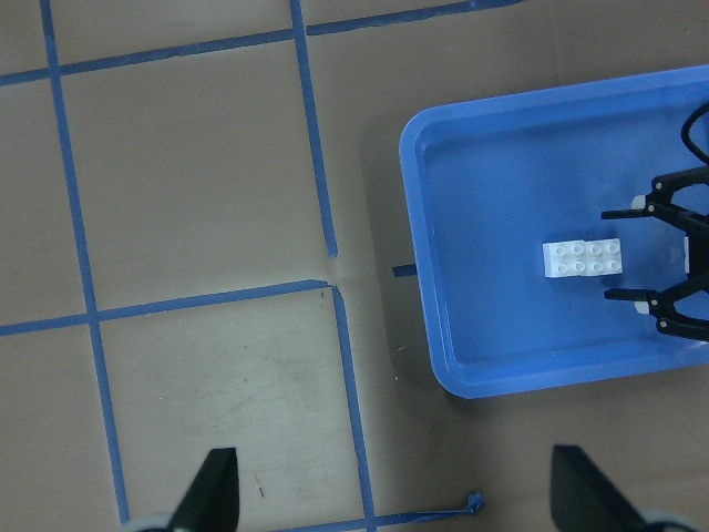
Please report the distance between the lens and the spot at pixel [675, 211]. The depth is 40.9 centimeters.
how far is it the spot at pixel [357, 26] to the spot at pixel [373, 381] Just about 34.4 centimeters.
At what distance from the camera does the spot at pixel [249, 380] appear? About 50.2 centimeters from the camera.
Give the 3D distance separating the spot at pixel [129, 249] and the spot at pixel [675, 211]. Somewhere around 48.8 centimeters.
